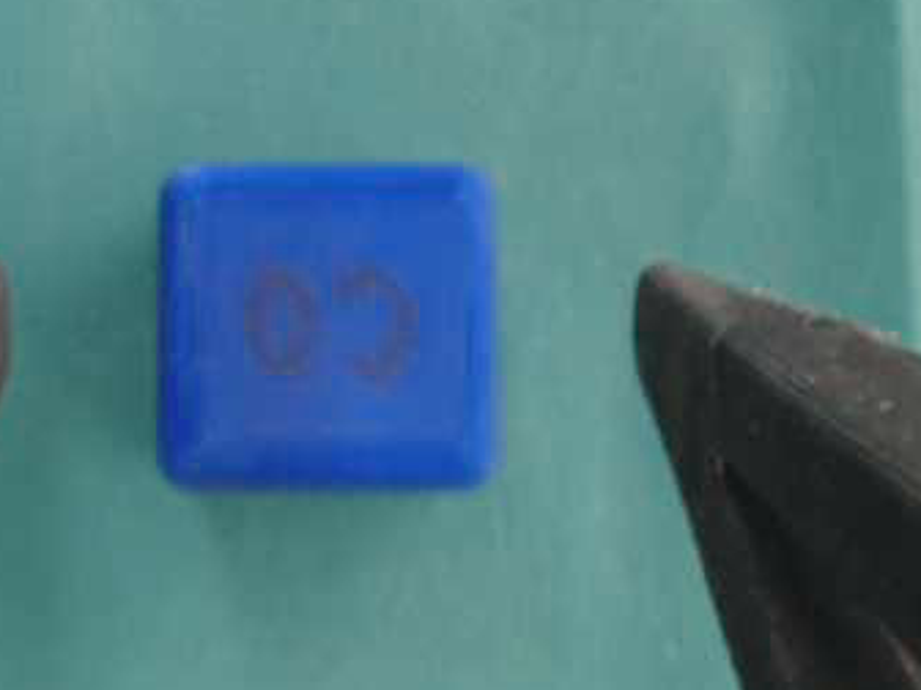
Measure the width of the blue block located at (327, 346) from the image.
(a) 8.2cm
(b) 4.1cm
(b) 4.1cm
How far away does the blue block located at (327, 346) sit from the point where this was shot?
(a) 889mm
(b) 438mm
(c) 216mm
(c) 216mm
